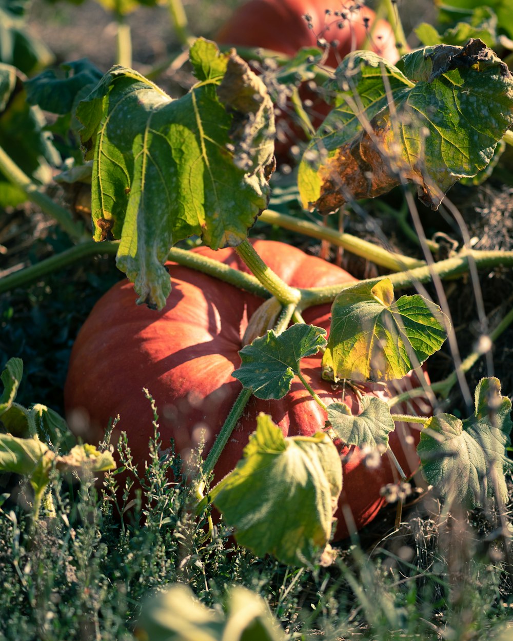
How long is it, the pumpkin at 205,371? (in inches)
14.5 inches
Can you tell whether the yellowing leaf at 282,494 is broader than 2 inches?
Yep
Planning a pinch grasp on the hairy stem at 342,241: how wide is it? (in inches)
0.6 inches
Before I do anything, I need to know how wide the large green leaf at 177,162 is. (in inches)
8.7 inches
